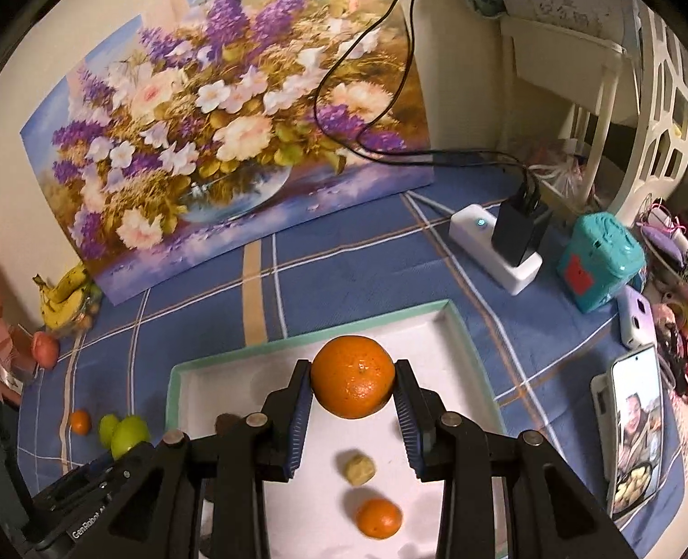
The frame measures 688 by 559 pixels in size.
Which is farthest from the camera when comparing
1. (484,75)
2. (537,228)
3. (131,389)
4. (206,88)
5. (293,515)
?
(484,75)

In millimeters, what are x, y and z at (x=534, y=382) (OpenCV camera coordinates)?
(173, 92, 198)

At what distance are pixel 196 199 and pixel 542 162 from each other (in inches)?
21.58

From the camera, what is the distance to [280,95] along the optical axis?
277 mm

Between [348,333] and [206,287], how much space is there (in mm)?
218

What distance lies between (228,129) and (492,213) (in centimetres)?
35.9

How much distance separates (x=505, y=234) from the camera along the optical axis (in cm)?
23.6

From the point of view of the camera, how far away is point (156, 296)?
36.5 centimetres

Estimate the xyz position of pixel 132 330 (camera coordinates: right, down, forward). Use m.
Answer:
(-0.323, 0.071, 0.331)

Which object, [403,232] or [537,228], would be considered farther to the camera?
[403,232]

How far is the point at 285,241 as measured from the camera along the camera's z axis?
0.370 meters

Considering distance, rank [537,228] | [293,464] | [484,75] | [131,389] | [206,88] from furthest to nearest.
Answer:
[484,75] > [131,389] > [206,88] > [537,228] > [293,464]

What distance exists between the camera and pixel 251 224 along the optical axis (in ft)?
1.213

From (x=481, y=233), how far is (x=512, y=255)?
50 mm

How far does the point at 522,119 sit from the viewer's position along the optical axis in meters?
0.380

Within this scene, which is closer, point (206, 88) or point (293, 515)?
point (293, 515)

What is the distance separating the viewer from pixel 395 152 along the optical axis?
0.350 m

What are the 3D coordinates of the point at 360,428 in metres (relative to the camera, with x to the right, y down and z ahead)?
(0.013, 0.124, 0.209)

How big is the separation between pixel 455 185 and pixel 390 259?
0.591 ft

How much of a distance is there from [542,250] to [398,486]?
1.013ft

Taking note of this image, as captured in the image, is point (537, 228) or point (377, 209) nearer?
point (537, 228)

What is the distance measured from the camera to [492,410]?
0.177 meters

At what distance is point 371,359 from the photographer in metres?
0.102
